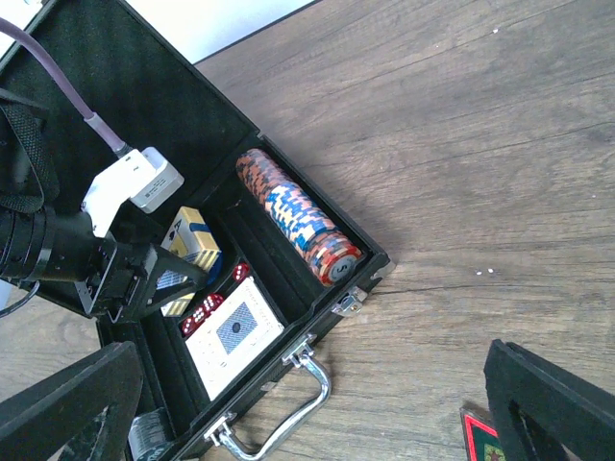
The silver latch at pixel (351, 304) vs. the silver-backed card deck: which is closer to the gripper fingertips? the silver latch
The location of the silver-backed card deck at pixel (244, 326): how do I move the silver handle at pixel (302, 359) there, using the camera's left/right, up/down and forward/back? Measure in inches. left 2.0 inches, up 0.7 inches, forward 1.4 inches
